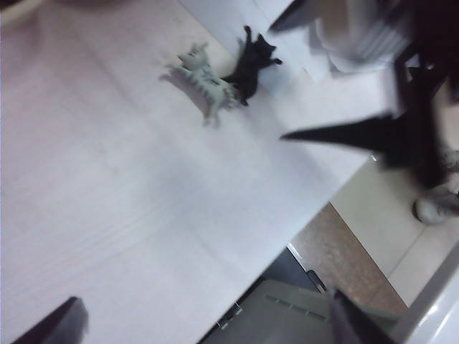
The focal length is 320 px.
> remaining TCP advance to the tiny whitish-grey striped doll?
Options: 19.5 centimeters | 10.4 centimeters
19.5 centimeters
